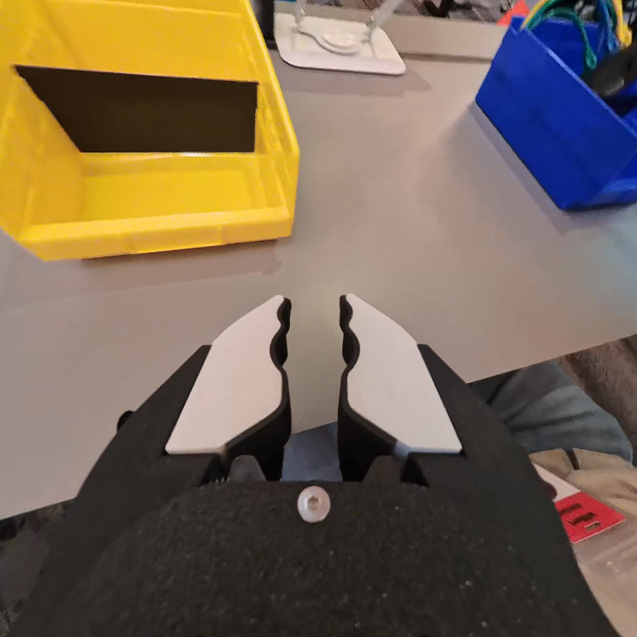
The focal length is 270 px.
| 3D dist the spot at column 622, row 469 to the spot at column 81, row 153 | 682 mm |
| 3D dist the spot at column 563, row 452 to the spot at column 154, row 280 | 502 mm |
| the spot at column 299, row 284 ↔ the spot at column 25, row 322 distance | 233 mm |
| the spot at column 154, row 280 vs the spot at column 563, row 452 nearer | the spot at column 154, row 280 |
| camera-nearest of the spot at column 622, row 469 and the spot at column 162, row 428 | the spot at column 162, row 428 |
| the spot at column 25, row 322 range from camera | 221 mm |
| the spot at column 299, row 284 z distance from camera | 276 mm |
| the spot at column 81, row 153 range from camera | 289 mm |
